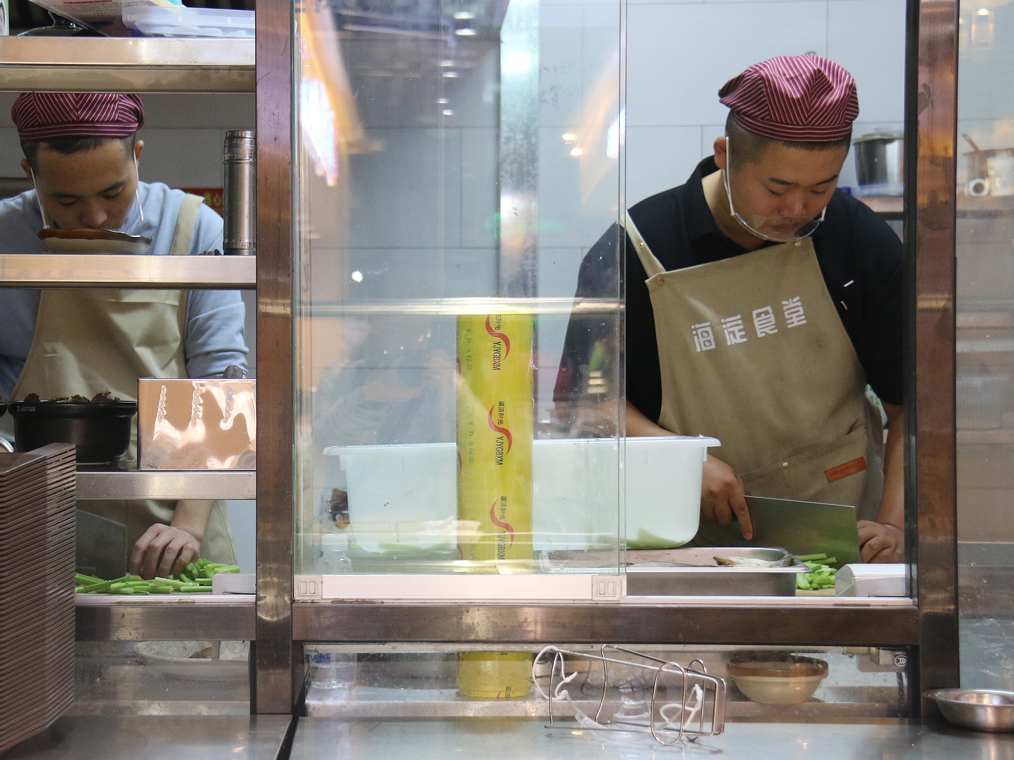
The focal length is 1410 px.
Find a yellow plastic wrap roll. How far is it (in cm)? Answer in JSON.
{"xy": [496, 437], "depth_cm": 170.8}
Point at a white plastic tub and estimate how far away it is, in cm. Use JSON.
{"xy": [560, 494], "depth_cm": 171.0}
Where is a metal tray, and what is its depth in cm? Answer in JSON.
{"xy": [712, 573], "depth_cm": 172.6}
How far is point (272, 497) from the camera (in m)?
1.68
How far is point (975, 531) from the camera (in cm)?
168.4
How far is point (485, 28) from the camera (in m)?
1.71
